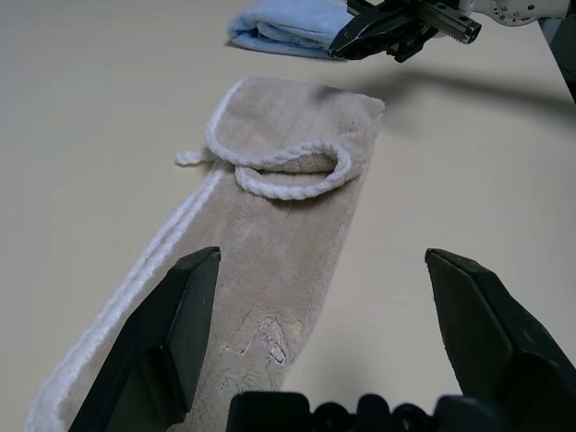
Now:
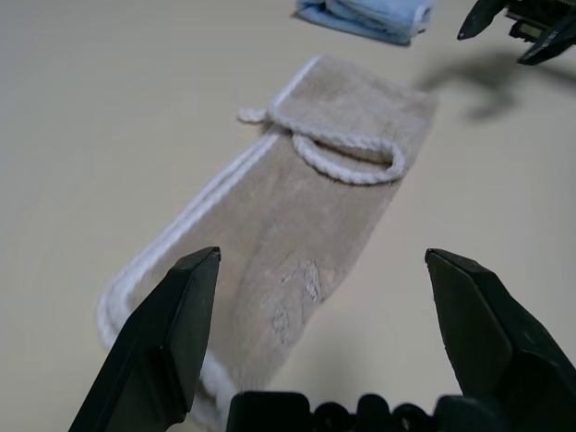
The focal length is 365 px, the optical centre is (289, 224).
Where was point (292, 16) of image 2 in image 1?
[225, 44]
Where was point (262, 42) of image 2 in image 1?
[196, 76]
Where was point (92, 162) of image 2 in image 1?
[15, 239]
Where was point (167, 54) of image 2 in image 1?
[94, 102]
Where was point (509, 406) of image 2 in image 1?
on the gripper
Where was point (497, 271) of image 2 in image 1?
hidden
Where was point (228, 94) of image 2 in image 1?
[164, 138]
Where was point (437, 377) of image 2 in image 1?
hidden
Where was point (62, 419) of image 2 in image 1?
out of view
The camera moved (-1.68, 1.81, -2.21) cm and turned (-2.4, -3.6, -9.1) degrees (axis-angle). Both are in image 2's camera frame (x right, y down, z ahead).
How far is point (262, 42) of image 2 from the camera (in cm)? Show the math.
In image 1: (196, 76)
Lens distortion: small
Without the rotation = (196, 76) rotated by (2.4, 3.6, 9.1) degrees = (244, 49)
Shift in x = 244 - 262 = -18 px
Pixels from centre = 244 - 289 = -45 px
Depth = (focal length * move right - pixels from centre * move ahead) / shift = (365 * (-1.68) - (-45) * (-2.21)) / (-18) = (-613.2 - 99.45) / (-18) = -712.65 / (-18) = 39.6 cm
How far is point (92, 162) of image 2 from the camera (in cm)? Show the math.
In image 1: (15, 239)
Lens distortion: small
Without the rotation = (15, 239) rotated by (2.4, 3.6, 9.1) degrees = (51, 184)
Shift in x = 51 - 92 = -41 px
Pixels from centre = 51 - 289 = -238 px
Depth = (focal length * move right - pixels from centre * move ahead) / shift = (365 * (-1.68) - (-238) * (-2.21)) / (-41) = (-613.2 - 525.98) / (-41) = -1139.18 / (-41) = 27.8 cm
